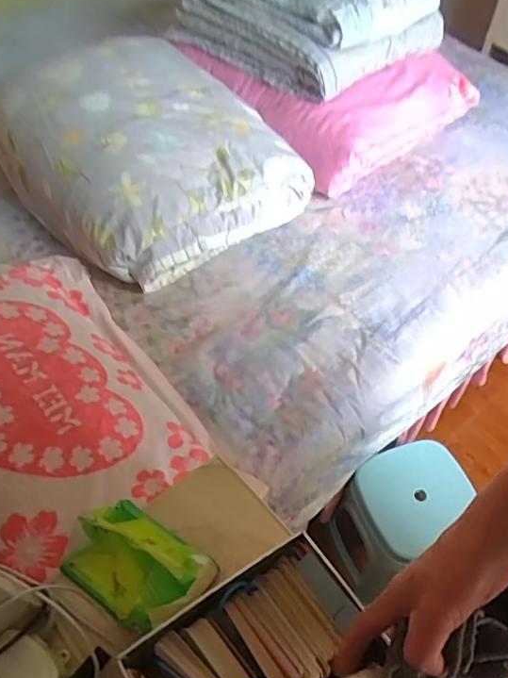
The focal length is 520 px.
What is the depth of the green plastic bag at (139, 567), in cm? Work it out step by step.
Edges: (80, 519), (193, 601)
Real span: about 13.4 cm
Span in pixels = sqrt((193 - 80)^2 + (601 - 519)^2) = 140 px
Depth = focal length * real span / span in pixels = 520 * 13.4 / 140 = 49.8 cm
